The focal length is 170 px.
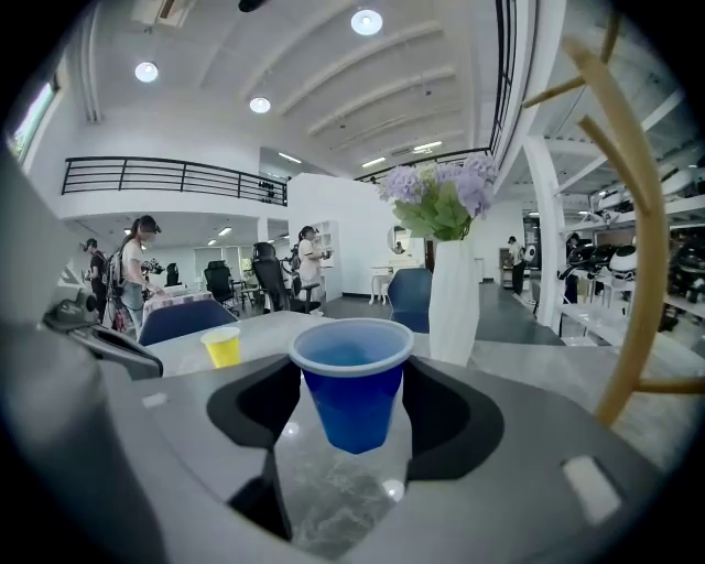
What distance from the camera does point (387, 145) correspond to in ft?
19.847

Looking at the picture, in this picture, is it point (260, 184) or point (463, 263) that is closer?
point (463, 263)

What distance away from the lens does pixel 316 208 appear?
4166 mm

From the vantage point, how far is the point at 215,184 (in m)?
3.299

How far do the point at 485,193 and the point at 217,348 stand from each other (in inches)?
17.74

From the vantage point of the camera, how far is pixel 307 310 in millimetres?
1713

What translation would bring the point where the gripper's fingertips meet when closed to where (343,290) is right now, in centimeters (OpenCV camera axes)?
(-24.1, 29.6, 389.6)

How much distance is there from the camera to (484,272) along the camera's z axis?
411.1 centimetres

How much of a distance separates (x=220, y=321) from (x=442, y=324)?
27.39 inches

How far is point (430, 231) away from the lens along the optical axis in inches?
8.70

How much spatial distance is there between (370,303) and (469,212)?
3.103 metres

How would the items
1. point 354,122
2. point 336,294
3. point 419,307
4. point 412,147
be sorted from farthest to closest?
point 412,147, point 354,122, point 336,294, point 419,307

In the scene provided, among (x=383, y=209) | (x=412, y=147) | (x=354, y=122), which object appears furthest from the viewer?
(x=412, y=147)

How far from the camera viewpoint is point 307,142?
5300 millimetres

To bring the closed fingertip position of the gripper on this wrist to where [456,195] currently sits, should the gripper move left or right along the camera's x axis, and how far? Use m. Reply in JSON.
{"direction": "right", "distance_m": 0.123}

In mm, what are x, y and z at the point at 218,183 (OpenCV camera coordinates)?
(-3564, -2447, 3359)

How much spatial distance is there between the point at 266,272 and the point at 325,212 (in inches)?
116.31

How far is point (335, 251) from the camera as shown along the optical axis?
12.756 feet

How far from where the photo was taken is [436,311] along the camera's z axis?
228 mm

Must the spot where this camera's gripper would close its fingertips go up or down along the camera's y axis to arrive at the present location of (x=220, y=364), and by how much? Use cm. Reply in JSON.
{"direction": "down", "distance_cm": 10.6}

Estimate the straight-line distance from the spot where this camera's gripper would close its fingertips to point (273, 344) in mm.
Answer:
357

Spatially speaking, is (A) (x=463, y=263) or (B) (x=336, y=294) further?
(B) (x=336, y=294)

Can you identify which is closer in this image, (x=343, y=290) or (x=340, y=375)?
(x=340, y=375)

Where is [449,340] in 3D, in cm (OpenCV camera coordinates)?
(14.0, 9.4, 21.2)

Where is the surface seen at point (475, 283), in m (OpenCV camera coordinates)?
(0.166, 0.011, 0.197)

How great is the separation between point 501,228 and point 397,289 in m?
4.672

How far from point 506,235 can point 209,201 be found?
784.6 centimetres
